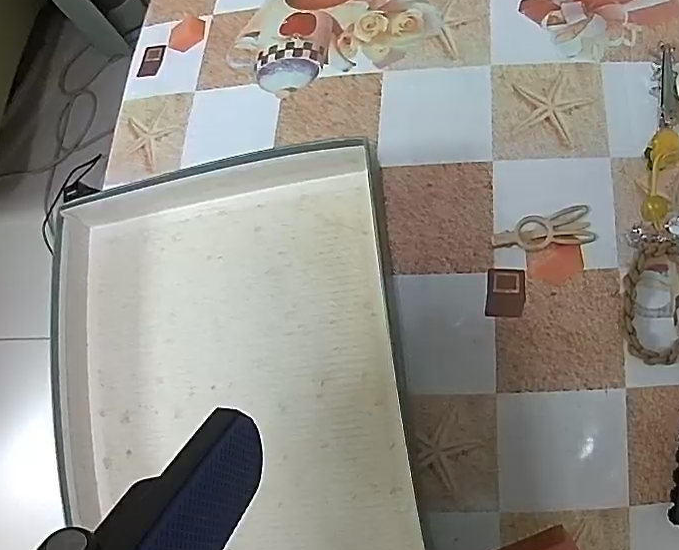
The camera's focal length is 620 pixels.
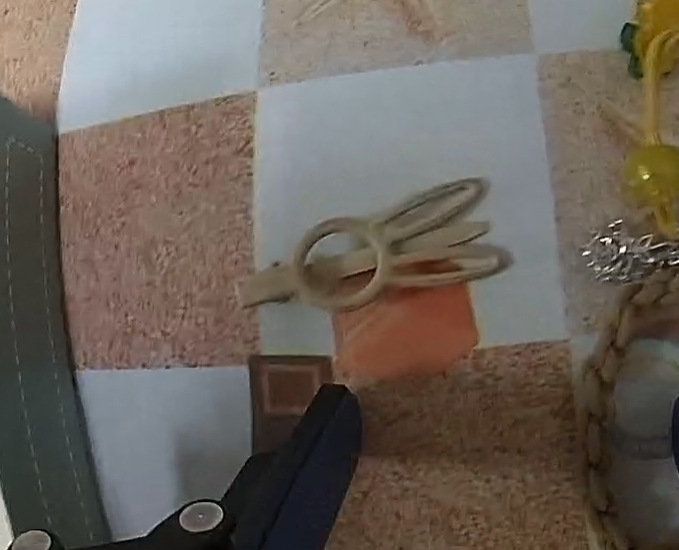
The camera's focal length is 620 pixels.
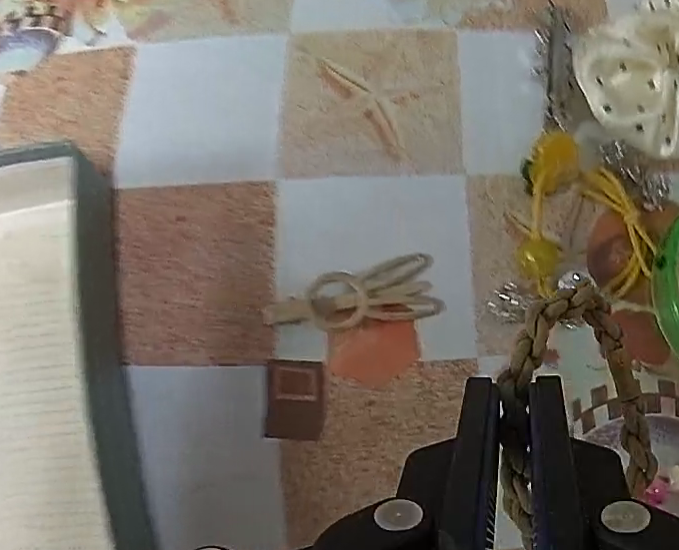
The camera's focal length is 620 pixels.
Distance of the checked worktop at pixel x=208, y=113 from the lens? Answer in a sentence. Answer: Seen from the camera, the checked worktop at pixel x=208, y=113 lies at a depth of 22.6 centimetres.
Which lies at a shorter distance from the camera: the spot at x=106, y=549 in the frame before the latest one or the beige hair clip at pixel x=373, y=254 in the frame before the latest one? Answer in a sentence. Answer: The spot at x=106, y=549 in the frame before the latest one and the beige hair clip at pixel x=373, y=254 in the frame before the latest one differ in depth, and the closer of them is the spot at x=106, y=549 in the frame before the latest one.
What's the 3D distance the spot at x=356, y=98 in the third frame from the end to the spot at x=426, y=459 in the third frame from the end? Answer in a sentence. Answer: The distance separating the spot at x=356, y=98 in the third frame from the end and the spot at x=426, y=459 in the third frame from the end is roughly 21.3 centimetres.
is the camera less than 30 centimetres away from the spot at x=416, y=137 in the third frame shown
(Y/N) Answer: Y
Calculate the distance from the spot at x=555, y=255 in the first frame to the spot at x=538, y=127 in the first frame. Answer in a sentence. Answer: A straight line from the spot at x=555, y=255 in the first frame to the spot at x=538, y=127 in the first frame would be 7.5 centimetres long.
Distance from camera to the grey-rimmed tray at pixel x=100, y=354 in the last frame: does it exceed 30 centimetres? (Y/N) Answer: N
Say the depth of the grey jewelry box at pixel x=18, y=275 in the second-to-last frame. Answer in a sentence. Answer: The z-distance from the camera to the grey jewelry box at pixel x=18, y=275 in the second-to-last frame is 13.6 centimetres.
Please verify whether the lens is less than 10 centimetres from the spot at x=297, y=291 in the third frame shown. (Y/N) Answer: N
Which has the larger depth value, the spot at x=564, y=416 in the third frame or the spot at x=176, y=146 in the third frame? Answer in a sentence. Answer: Between the spot at x=564, y=416 in the third frame and the spot at x=176, y=146 in the third frame, the object deeper in the scene is the spot at x=176, y=146 in the third frame.
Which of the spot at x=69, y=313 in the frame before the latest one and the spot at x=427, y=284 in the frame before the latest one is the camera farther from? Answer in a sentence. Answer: Comparing the spot at x=69, y=313 in the frame before the latest one with the spot at x=427, y=284 in the frame before the latest one, the object at greater depth is the spot at x=69, y=313 in the frame before the latest one.
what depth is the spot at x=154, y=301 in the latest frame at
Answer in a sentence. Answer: The spot at x=154, y=301 in the latest frame lies at roughly 21.0 centimetres from the camera.
